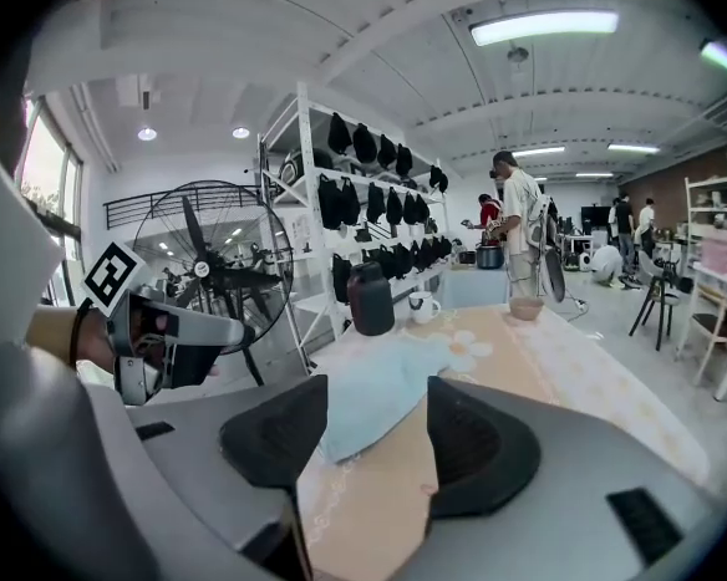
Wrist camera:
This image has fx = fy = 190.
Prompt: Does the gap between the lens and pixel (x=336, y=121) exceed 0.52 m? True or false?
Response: true

